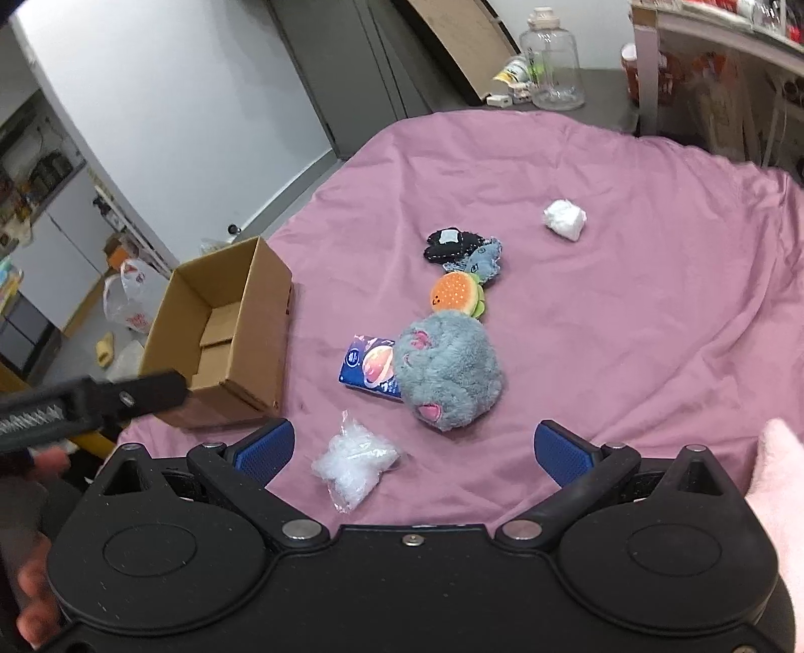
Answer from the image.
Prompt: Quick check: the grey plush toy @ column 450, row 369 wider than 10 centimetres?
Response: No.

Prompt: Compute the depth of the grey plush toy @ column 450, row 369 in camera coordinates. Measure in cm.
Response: 26.4 centimetres, roughly.

